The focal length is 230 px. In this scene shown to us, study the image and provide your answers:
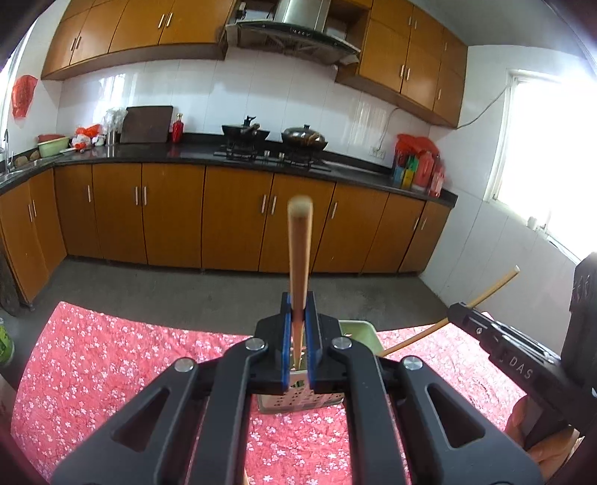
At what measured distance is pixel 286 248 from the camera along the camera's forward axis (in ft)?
4.812

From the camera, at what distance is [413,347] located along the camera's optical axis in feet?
1.374

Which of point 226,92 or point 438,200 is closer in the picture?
point 226,92

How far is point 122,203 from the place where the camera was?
1.035 meters

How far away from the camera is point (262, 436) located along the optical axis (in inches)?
8.68

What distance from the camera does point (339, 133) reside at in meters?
1.708

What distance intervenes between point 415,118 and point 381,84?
2.497 feet

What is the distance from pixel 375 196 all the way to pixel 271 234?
71.6 cm

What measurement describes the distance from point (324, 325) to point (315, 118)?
1.825 metres

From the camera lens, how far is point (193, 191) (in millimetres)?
1138

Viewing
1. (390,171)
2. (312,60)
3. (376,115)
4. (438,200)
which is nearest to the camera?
(312,60)

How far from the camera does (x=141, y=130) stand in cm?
124.7

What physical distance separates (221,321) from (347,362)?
47.14 inches

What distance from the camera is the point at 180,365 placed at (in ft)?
0.205

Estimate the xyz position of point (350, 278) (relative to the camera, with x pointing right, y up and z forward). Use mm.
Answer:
(419, -278, 1763)

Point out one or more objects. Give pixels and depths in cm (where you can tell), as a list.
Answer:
- wok [304,136]: 132.8 cm
- dark countertop [187,155]: 109.4 cm
- gas hob [271,157]: 130.1 cm
- steel range hood [294,30]

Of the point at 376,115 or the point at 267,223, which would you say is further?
the point at 376,115

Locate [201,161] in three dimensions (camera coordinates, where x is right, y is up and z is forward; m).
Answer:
(-0.505, 0.429, 1.074)
